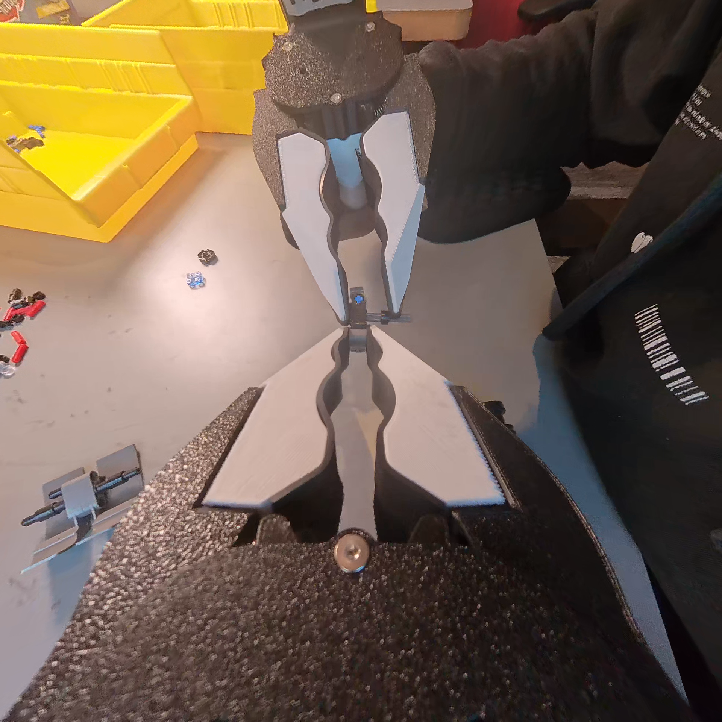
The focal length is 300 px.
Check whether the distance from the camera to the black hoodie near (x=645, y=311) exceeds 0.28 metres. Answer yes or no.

No.

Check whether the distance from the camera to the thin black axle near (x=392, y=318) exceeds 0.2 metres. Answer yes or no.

No.

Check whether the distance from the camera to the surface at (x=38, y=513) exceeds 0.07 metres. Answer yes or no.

Yes.

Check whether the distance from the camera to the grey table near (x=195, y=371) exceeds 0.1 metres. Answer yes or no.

Yes.

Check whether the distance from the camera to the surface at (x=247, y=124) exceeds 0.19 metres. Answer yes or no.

Yes.

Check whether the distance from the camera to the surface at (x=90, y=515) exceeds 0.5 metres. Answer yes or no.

No.

